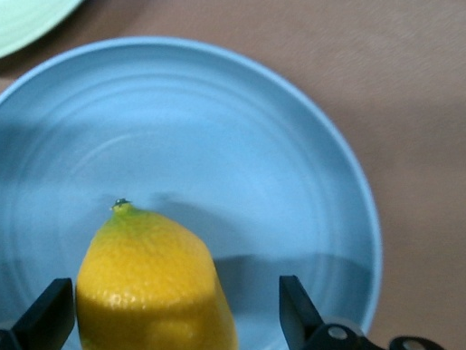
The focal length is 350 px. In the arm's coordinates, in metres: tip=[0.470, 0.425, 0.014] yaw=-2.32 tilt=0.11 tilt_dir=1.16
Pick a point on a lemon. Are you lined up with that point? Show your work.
Lemon: pixel (153, 310)
Where the gripper would land: (177, 281)
Offset right in the picture: about -0.001 m
Offset up in the picture: about 0.014 m, after correcting for the viewing angle (in raw pixels, the point is below the landing spot)
Picture right, in the arm's axes = (cos(yaw), sin(yaw)) = (cos(-2.32), sin(-2.32)) = (-0.681, -0.732)
Picture up, in the arm's axes = (-sin(yaw), cos(yaw)) = (0.732, -0.681)
Move = offset right * picture right + offset up * picture up = -0.001 * (-0.681, -0.732) + 0.014 * (0.732, -0.681) = (0.011, -0.009) m
New position = tip + move = (0.470, 0.425) + (0.011, -0.009) = (0.481, 0.416) m
Distance to move = sqrt(0.011^2 + (-0.009)^2) = 0.014 m
Lined up (within 0.02 m)? 0.014 < 0.02, so yes
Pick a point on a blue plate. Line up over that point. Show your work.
Blue plate: pixel (181, 127)
Where the gripper would land: (177, 281)
Offset right in the picture: about 0.003 m
Offset up in the picture: about 0.072 m
Picture right, in the arm's axes = (cos(yaw), sin(yaw)) = (cos(-2.32), sin(-2.32)) = (-0.681, -0.732)
Picture up, in the arm's axes = (-sin(yaw), cos(yaw)) = (0.732, -0.681)
Move = offset right * picture right + offset up * picture up = 0.003 * (-0.681, -0.732) + 0.072 * (0.732, -0.681) = (0.051, -0.051) m
New position = tip + move = (0.470, 0.425) + (0.051, -0.051) = (0.521, 0.374) m
Distance to move = sqrt(0.051^2 + (-0.051)^2) = 0.072 m
Already lined up (within 0.02 m)? 0.072 >= 0.02, so no
